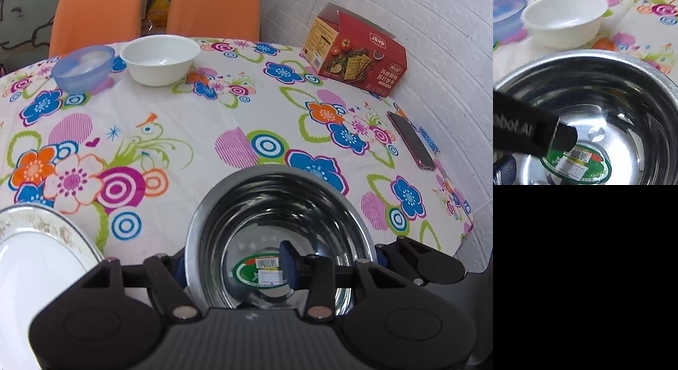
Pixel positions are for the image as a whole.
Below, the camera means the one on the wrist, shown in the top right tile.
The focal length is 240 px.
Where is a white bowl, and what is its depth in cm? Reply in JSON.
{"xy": [566, 19], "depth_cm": 35.0}
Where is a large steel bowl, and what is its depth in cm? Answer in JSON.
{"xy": [641, 99], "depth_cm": 14.1}
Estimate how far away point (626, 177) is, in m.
0.139
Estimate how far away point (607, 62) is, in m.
0.147
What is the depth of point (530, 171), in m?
0.148
